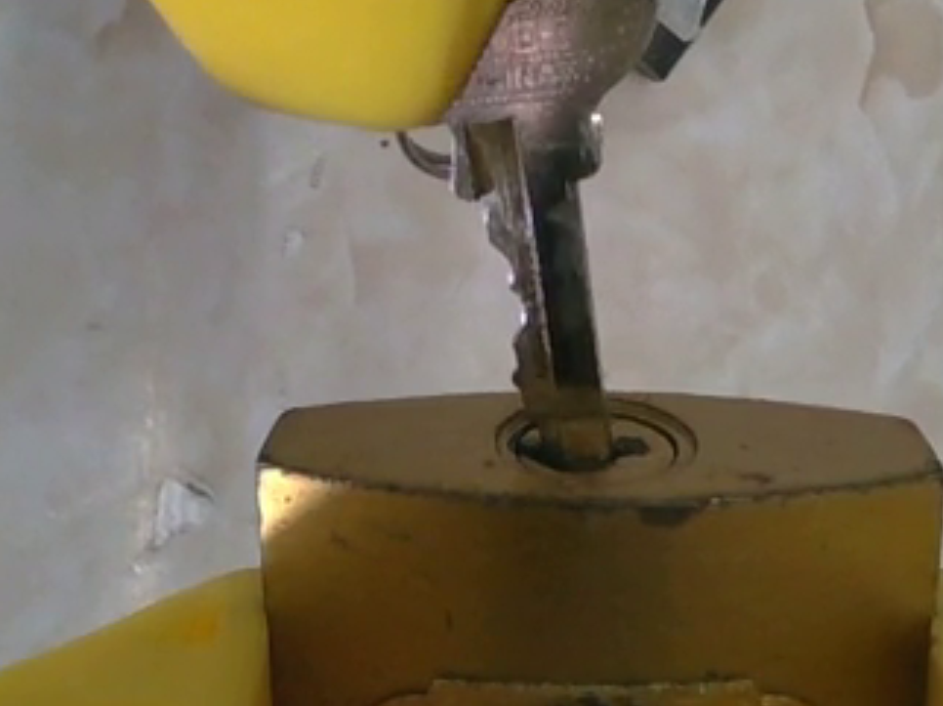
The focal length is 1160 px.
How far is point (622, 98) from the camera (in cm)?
28.1
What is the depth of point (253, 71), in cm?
7.0
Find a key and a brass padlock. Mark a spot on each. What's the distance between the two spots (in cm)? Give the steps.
Key: at (569, 36), depth ≈ 7.4 cm
Brass padlock: at (628, 675), depth ≈ 7.5 cm
Difference across the image ≈ 4.2 cm
Depth difference = 7.5 − 7.4 = 0.1 cm
Distance = √(difference across the image² + depth difference²) = √(4.2² + 0.1²) = 4.2 cm
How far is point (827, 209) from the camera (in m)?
0.302
